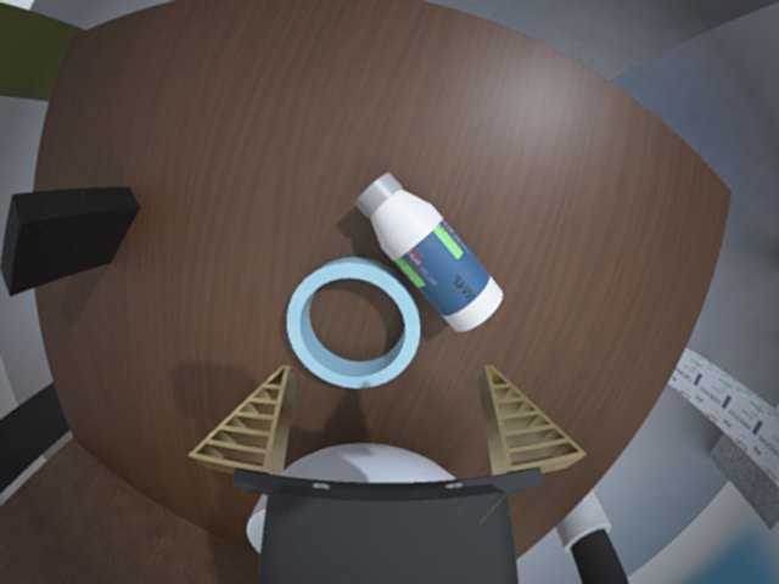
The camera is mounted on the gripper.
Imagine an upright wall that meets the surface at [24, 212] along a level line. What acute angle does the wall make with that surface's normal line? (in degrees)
90
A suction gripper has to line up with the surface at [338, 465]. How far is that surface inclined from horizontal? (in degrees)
80
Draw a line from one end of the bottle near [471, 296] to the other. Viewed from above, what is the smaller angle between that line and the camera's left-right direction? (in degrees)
48
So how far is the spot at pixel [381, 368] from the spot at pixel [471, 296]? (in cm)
9
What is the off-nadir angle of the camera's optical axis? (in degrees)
16
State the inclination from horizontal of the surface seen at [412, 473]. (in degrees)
80
